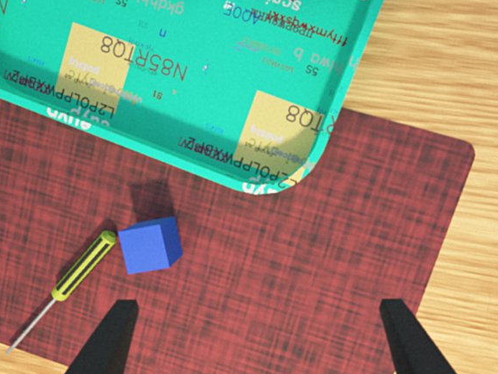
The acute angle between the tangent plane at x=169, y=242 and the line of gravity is 0 degrees.
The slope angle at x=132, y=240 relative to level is 0 degrees.
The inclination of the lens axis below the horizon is 81 degrees.
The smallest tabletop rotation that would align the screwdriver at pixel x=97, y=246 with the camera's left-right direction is 47 degrees.
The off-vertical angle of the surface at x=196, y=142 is 90 degrees.
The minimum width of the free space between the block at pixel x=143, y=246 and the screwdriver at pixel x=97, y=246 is 1.8 cm.
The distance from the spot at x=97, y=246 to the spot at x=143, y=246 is 5.0 cm.
